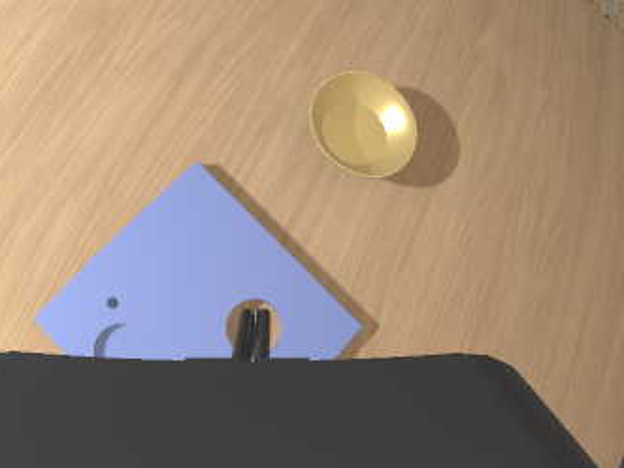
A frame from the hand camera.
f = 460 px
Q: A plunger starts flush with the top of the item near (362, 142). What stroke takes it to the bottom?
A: 2.7 cm
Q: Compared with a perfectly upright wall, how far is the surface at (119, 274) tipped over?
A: 90°
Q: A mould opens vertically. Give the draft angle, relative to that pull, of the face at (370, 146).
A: 90°
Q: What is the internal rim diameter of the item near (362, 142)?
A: 10.8 cm
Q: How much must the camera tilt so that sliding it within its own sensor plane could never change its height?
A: 20°
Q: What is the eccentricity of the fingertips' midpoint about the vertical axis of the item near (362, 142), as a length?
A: 23.3 cm
